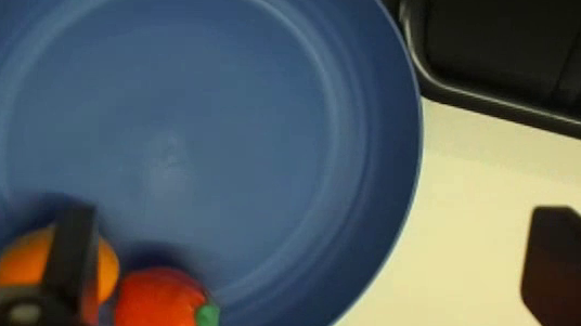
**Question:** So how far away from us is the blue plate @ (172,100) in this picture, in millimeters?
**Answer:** 406 mm

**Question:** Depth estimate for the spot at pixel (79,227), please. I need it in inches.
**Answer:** 6 in

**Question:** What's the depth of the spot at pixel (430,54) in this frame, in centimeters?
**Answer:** 44 cm

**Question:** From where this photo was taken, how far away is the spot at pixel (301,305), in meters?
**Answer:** 0.45 m

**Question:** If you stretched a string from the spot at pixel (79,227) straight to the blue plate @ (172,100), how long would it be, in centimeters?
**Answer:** 27 cm

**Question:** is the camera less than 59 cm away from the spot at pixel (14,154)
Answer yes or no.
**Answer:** yes

